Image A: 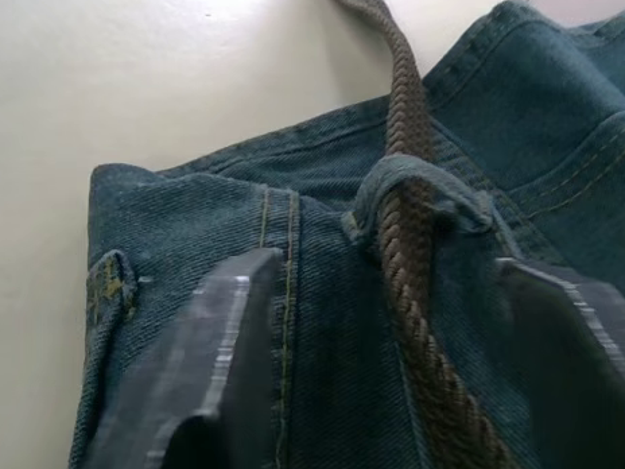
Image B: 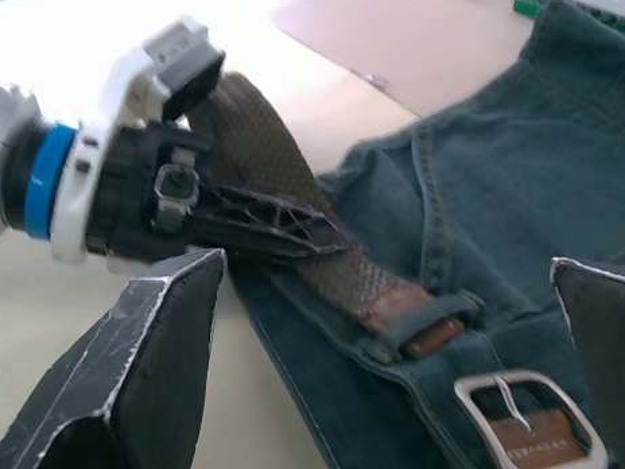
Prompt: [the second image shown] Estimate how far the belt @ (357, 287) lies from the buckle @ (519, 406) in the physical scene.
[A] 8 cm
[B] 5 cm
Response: A

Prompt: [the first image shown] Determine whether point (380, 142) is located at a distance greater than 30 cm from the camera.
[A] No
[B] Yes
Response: A

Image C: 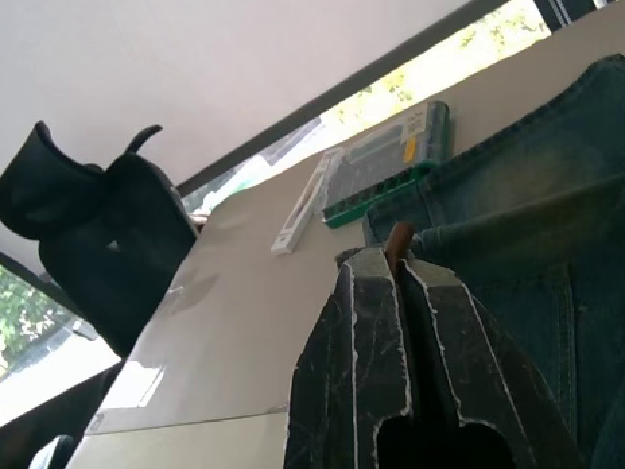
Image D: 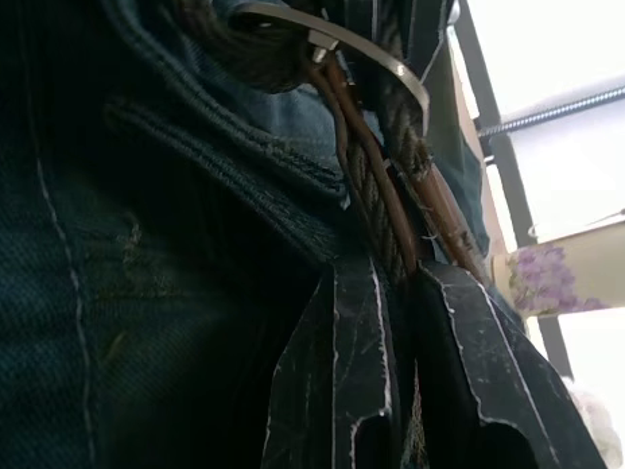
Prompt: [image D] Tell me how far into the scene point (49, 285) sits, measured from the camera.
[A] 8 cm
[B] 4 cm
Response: A

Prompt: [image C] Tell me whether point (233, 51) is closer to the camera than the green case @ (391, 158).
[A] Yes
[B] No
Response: B

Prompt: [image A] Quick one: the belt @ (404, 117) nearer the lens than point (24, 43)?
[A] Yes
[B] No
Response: A

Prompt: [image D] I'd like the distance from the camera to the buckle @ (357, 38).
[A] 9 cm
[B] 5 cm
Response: A

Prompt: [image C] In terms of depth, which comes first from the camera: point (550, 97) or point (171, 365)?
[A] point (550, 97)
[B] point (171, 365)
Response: A

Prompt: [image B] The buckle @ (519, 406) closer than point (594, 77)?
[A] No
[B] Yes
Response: B

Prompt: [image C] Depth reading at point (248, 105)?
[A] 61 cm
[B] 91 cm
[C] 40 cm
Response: B

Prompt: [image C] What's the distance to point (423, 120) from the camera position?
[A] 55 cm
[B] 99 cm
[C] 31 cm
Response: A

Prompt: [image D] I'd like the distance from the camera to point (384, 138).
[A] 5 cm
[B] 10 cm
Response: B

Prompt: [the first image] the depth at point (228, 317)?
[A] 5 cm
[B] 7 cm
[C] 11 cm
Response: B

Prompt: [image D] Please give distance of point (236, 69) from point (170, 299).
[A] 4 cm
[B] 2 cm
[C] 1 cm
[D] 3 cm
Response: A

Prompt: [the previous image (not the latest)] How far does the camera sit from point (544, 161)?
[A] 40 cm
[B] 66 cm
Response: A

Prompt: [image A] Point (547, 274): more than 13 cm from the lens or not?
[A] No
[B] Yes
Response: A

